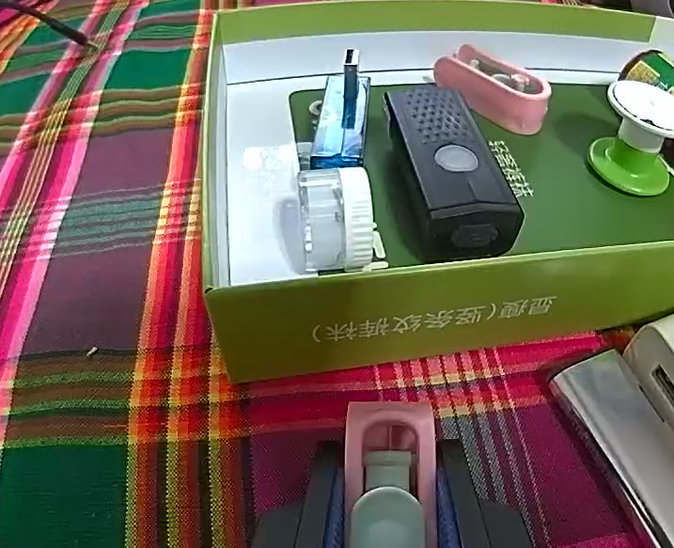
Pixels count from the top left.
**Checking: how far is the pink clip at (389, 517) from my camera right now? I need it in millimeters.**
98 millimeters

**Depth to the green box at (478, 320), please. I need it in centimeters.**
13.4 centimeters

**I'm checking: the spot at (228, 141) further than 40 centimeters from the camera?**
nope

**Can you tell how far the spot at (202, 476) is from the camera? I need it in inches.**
4.9 inches

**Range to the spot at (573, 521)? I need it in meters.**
0.115 meters

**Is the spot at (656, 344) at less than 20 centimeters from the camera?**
yep

